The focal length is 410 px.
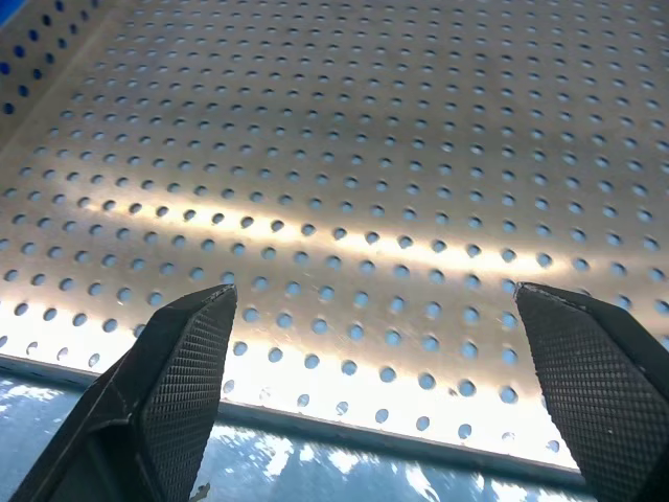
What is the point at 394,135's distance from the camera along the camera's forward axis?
0.247 m

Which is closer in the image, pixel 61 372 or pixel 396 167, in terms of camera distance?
pixel 61 372

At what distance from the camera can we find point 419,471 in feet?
0.538

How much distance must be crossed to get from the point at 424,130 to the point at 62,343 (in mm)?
224

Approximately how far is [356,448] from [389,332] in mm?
51

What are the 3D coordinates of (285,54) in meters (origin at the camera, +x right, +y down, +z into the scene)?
(-0.030, -0.139, 0.292)

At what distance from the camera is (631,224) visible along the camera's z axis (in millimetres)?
209

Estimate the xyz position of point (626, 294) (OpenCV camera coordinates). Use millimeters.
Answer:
(140, 20, 192)

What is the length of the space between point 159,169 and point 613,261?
24.9 centimetres

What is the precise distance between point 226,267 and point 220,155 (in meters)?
0.076

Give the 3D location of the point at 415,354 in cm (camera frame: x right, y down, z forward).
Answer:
(3.9, 4.6, 18.3)

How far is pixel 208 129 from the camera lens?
0.259 m

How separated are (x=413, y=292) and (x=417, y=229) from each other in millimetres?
35

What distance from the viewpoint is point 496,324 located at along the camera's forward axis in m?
0.188

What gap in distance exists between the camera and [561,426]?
0.084m

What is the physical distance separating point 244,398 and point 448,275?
11.0 cm

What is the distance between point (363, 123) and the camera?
253 mm

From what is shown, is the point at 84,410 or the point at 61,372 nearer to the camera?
the point at 84,410

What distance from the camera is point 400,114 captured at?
25.5 centimetres

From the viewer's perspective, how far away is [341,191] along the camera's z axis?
22.9 centimetres

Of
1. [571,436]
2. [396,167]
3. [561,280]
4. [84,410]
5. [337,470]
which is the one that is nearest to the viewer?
[84,410]

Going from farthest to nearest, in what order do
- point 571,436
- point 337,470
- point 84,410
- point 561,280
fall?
1. point 561,280
2. point 337,470
3. point 571,436
4. point 84,410

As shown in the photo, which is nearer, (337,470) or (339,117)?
(337,470)
